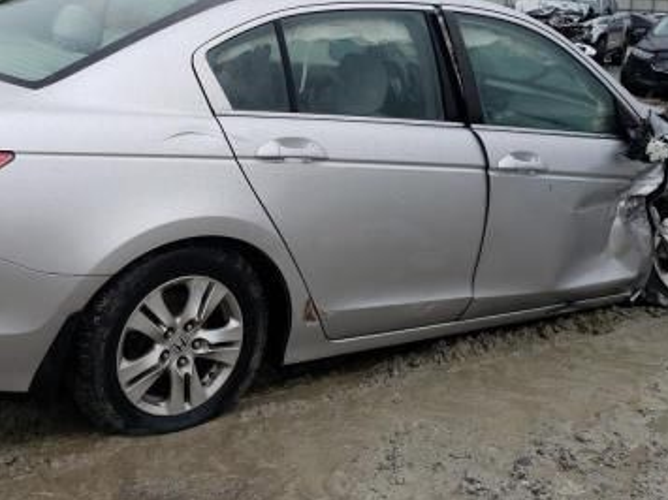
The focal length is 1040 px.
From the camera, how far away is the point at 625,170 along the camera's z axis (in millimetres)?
4708

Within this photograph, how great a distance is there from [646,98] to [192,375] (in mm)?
14557

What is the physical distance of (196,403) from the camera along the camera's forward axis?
357cm

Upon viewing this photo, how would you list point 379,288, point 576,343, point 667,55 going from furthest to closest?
point 667,55, point 576,343, point 379,288

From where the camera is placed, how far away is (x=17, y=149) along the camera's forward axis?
295 centimetres

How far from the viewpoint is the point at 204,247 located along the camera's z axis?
3337 millimetres

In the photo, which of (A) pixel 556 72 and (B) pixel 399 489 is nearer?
(B) pixel 399 489

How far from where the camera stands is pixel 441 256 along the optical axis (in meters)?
4.01

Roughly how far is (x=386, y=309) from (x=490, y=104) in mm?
950

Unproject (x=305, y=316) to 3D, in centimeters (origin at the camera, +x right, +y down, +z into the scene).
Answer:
(-10, 23, 370)

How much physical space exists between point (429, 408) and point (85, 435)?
1297mm

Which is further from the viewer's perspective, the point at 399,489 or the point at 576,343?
the point at 576,343

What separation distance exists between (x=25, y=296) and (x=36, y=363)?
242mm

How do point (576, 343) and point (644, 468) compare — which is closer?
point (644, 468)

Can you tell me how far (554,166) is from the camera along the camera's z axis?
4336mm

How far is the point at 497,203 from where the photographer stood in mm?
4131

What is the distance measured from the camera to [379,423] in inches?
152

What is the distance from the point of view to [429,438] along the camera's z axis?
3782 millimetres

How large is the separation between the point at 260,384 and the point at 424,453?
2.46ft

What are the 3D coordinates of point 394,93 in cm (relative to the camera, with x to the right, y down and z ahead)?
(23, -59, 393)

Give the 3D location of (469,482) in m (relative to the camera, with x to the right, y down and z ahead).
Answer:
(0.43, 0.75, 3.51)

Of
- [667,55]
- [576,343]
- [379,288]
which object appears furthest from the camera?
[667,55]

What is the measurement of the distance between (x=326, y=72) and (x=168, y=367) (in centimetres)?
120
